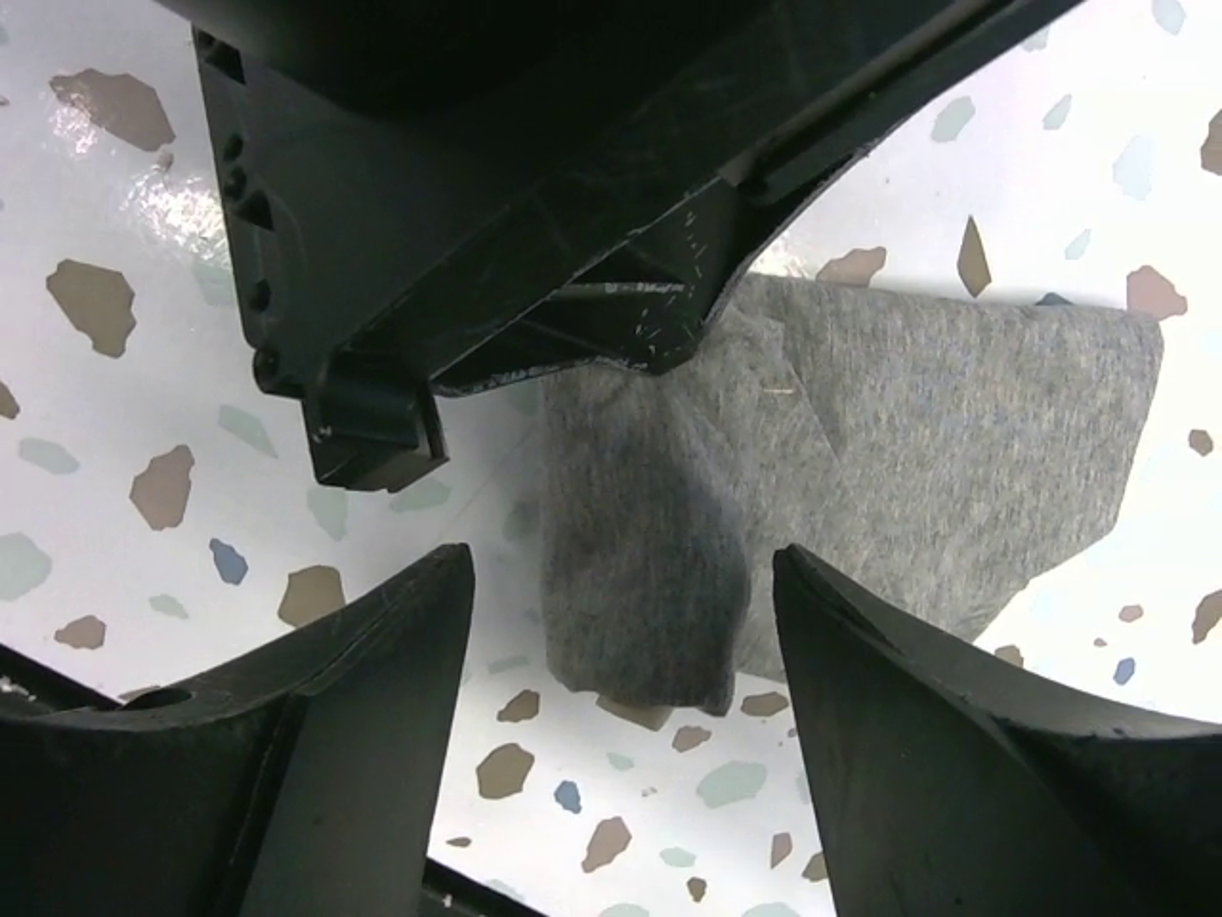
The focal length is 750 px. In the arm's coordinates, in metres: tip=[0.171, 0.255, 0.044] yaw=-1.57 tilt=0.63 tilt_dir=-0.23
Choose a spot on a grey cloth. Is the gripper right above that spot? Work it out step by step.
Grey cloth: pixel (940, 444)
Spot straight below the gripper: (619, 560)
Offset right in the image ≈ 0.086 m
Offset up in the image ≈ 0.014 m
Image right, in the arm's axes = (cos(yaw), sin(yaw)) = (cos(-1.57), sin(-1.57)) = (0.001, -1.000)
Image up, in the arm's axes = (-sin(yaw), cos(yaw)) = (1.000, 0.001)
Move = offset right · image right + offset up · image up = 0.086 · (0.001, -1.000) + 0.014 · (1.000, 0.001) = (0.014, -0.086) m
Target = tip + move = (0.171, 0.255) + (0.014, -0.086) = (0.185, 0.169) m
Distance to move = √(0.014² + (-0.086)²) = 0.087 m
Lined up (within 0.02 m)? 0.087 ≥ 0.02, so no
